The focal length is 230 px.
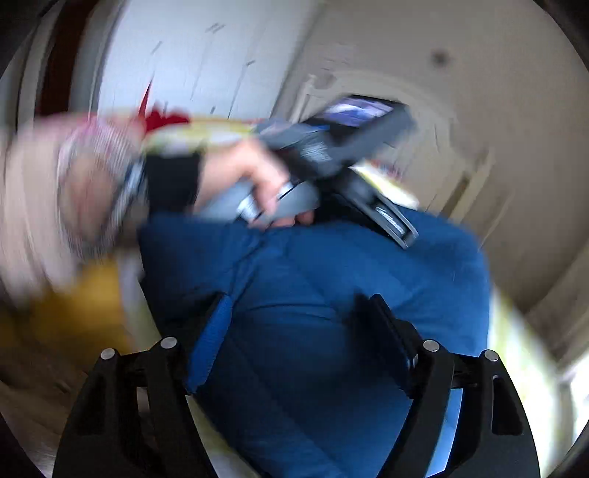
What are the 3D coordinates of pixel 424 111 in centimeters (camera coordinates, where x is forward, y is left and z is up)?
(100.5, -75.2, 76.6)

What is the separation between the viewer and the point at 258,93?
1.800 metres

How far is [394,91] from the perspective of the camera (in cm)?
110.1

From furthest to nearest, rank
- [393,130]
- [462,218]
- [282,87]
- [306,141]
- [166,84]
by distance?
[282,87] > [166,84] > [462,218] > [393,130] > [306,141]

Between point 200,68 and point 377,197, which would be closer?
point 377,197

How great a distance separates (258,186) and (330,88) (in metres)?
1.756

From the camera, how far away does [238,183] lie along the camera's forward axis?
0.561ft

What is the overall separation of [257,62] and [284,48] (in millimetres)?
307

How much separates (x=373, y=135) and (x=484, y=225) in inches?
47.32

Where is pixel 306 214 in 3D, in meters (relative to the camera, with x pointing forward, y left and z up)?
(0.206, -0.010, 0.026)

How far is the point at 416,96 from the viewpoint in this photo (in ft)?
3.299

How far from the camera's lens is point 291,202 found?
0.193m

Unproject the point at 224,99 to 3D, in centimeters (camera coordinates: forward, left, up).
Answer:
(166.2, 62.8, 127.2)

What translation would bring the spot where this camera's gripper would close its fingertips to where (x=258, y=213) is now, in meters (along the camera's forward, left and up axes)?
(0.053, 0.031, 0.061)

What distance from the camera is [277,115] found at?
1998 mm

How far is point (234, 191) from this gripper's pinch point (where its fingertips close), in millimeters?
101

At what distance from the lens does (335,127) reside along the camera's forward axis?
7.00 inches

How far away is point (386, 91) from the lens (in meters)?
1.139

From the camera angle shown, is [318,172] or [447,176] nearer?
[318,172]

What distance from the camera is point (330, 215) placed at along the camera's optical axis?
0.217 metres

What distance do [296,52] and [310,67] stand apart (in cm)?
29.4

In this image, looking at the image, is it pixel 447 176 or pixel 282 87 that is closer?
pixel 447 176

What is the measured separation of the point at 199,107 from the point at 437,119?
1802 mm

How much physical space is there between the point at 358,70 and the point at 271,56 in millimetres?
847

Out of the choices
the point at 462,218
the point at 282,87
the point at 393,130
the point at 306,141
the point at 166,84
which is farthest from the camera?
the point at 282,87

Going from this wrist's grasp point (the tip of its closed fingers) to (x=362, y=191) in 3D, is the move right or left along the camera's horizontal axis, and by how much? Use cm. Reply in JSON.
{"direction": "right", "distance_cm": 5.1}
